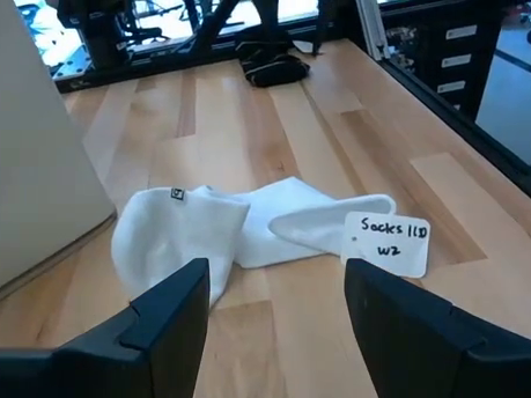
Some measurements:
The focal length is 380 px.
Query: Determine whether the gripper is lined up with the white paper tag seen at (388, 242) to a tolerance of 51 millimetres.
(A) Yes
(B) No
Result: B
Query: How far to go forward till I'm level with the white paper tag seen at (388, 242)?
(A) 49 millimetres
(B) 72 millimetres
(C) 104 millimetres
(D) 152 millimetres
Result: C
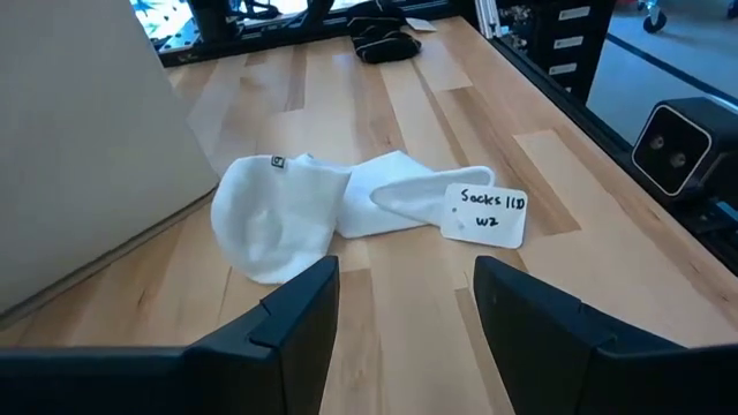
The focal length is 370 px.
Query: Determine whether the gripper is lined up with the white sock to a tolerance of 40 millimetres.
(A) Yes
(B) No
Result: B
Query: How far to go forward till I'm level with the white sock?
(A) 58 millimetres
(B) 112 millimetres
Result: B
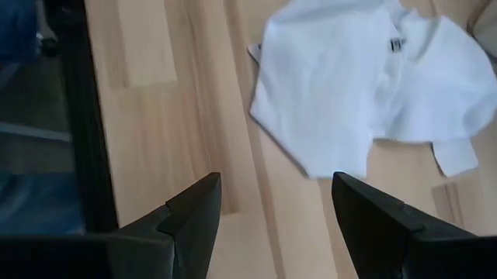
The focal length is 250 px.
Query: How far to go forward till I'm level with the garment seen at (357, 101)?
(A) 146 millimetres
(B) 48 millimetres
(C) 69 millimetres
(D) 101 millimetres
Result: C
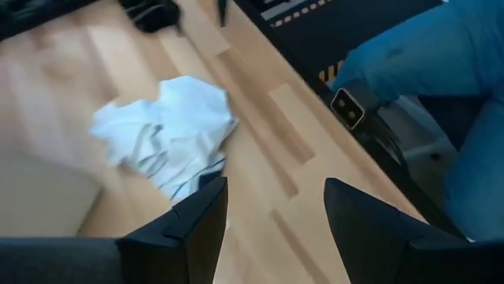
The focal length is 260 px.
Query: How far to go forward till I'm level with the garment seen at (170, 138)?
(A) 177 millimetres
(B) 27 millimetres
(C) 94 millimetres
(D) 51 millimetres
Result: A
